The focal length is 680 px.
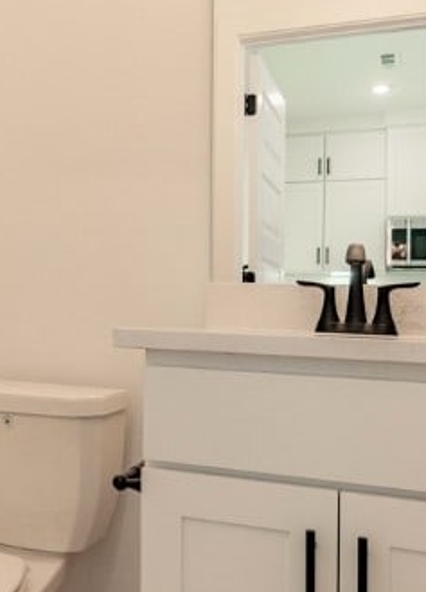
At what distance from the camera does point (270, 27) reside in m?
1.46

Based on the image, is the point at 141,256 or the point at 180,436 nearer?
the point at 180,436

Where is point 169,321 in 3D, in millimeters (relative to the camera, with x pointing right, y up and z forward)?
(-102, -59, 1521)

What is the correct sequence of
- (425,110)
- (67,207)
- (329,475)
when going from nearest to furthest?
(329,475) < (425,110) < (67,207)

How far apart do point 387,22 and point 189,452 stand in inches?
37.0

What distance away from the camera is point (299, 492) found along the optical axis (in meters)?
0.91

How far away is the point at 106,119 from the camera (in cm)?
160

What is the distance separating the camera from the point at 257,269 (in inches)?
56.7

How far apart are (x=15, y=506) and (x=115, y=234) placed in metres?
0.66

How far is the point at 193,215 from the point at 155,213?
0.09 metres

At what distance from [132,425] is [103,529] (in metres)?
0.24

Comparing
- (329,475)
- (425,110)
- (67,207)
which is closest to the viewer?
(329,475)

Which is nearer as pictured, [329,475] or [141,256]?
[329,475]

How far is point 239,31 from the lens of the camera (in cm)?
148

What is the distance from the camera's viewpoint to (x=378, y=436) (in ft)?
2.91

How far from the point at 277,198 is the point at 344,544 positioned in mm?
759

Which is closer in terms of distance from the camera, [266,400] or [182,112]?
[266,400]

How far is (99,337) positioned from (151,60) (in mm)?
650

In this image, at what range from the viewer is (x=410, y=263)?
53.1 inches

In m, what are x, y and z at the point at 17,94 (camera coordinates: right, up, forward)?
(-0.50, 0.51, 1.69)

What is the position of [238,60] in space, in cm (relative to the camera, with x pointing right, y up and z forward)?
(5, 50, 149)

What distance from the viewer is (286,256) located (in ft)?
4.62

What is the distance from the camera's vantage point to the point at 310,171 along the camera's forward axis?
1412 millimetres
